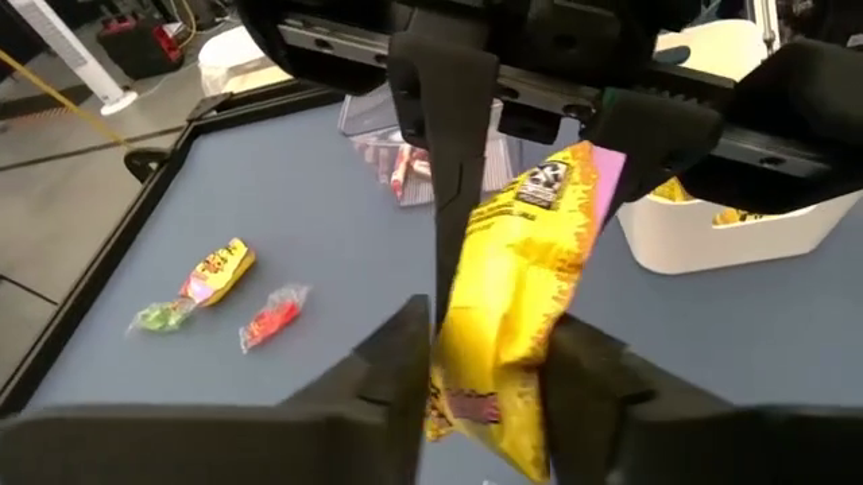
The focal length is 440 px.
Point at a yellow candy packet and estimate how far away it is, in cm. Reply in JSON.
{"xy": [534, 227], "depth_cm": 9.2}
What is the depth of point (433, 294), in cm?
35.7
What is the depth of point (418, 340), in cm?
8.1
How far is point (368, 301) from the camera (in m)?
0.37
